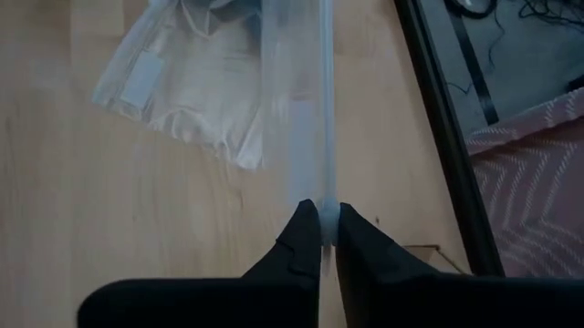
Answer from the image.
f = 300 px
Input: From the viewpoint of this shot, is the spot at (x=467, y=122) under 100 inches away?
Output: yes
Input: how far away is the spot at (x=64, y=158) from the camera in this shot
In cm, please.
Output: 23.3
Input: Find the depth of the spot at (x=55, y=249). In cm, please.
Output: 21.7
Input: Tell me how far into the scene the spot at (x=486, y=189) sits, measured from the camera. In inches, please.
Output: 35.9
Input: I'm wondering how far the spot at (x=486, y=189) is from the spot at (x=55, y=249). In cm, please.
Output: 103.6
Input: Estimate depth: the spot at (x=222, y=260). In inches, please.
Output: 9.6
